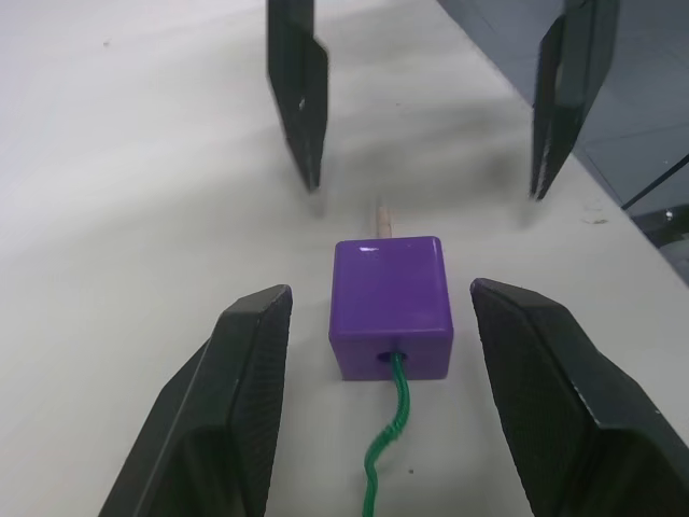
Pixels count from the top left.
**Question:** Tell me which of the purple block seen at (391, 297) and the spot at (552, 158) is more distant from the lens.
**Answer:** spot at (552, 158)

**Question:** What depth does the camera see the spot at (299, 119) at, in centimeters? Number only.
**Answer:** 13.3

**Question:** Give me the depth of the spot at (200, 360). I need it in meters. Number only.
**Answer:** 0.067

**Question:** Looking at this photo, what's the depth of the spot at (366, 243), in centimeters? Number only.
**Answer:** 11.2

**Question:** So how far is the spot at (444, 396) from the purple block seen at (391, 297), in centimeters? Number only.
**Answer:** 3.1

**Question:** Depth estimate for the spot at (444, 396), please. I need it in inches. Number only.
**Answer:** 4.3

